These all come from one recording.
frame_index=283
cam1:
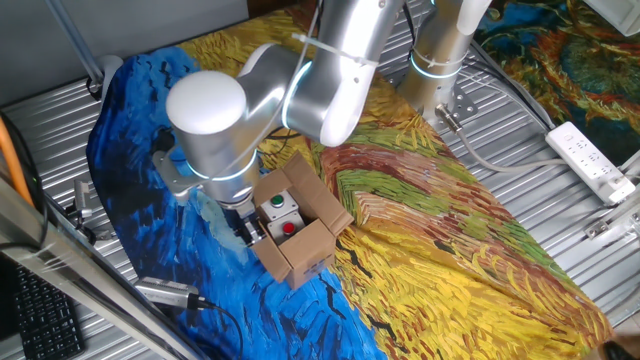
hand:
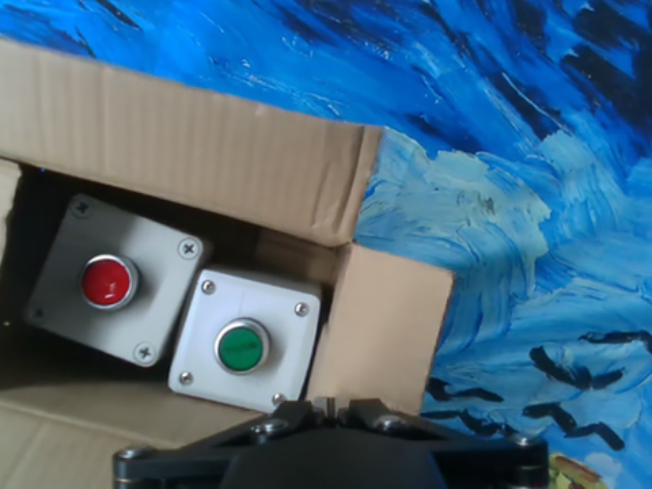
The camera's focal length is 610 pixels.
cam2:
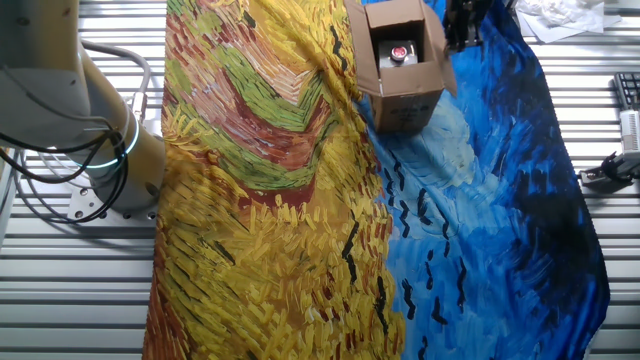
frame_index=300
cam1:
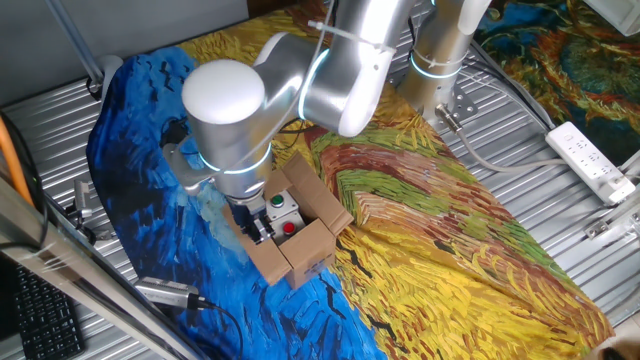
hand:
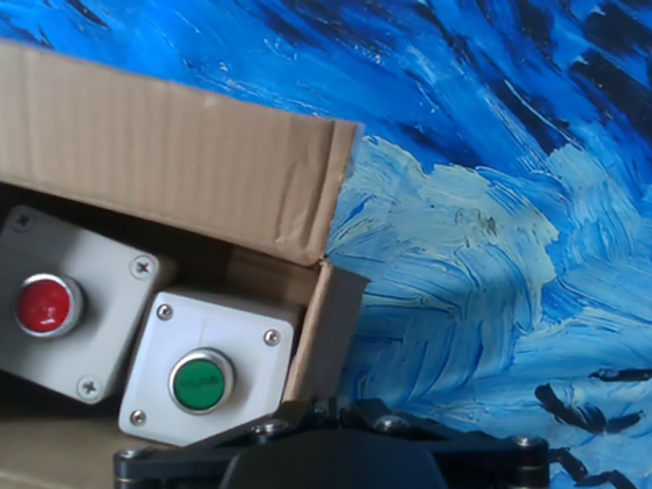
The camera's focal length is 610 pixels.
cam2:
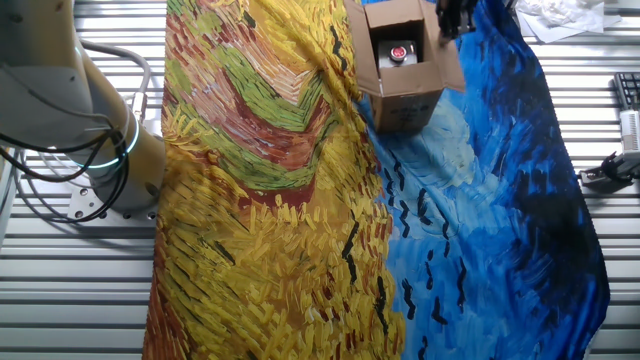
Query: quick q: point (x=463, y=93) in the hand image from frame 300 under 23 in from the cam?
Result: yes
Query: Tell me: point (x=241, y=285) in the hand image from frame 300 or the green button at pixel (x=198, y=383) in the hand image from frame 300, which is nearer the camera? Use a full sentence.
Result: It looks like the green button at pixel (x=198, y=383) in the hand image from frame 300 is nearer.
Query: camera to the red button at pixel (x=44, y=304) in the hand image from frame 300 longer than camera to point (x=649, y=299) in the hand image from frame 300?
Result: no
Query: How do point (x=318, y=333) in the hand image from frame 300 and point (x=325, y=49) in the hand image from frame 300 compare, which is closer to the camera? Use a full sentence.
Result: The nearer one is point (x=318, y=333) in the hand image from frame 300.
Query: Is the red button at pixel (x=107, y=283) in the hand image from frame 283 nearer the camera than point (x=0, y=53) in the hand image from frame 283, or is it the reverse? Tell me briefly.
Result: Point (x=0, y=53) in the hand image from frame 283 is nearer.
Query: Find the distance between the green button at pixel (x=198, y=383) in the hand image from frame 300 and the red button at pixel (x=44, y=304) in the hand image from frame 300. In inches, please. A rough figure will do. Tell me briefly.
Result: I get 3 in.
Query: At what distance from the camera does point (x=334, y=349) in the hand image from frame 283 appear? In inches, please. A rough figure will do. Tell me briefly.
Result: It's roughly 11 in from the lens.
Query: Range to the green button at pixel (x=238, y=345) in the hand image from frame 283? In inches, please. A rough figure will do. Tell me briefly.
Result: Roughly 13 in from the viewpoint.
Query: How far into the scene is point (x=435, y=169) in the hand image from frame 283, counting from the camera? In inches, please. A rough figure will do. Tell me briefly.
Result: It's roughly 16 in from the lens.
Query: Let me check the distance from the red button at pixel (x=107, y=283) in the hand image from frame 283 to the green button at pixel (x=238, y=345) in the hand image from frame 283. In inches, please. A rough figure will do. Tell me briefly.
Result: Close to 3 in.
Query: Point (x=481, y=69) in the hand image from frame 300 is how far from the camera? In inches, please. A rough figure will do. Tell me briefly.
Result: The depth is 15 in.
